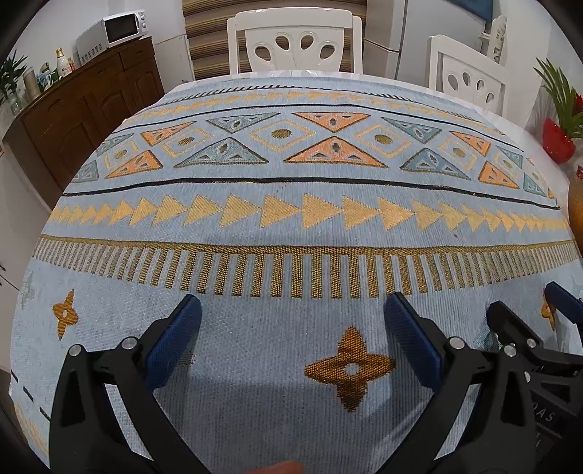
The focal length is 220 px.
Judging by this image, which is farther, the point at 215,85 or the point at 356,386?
the point at 215,85

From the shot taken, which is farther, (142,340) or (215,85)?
(215,85)

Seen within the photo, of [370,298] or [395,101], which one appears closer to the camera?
[370,298]

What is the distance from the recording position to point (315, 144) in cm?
18.9

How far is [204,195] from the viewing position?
15.6 centimetres

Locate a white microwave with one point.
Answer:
(112, 35)

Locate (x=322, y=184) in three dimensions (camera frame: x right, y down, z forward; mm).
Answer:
(23, -36, 161)

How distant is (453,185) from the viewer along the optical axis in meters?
0.162

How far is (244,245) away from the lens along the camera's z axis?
0.132 metres

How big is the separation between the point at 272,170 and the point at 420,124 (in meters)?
0.198

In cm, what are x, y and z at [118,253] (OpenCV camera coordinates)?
(-12.5, 1.4, 12.7)

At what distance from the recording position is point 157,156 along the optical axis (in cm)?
19.1

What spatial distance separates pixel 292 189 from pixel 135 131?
0.259 metres

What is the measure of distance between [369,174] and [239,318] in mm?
140

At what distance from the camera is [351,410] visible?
0.079m

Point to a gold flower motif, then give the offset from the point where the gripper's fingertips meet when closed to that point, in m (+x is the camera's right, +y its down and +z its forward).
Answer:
(349,368), offset (0.028, 0.030, -0.039)

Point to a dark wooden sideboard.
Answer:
(91, 109)

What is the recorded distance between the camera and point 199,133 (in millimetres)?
210

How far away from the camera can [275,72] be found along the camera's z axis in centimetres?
39.3

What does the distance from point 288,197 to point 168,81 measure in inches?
77.97
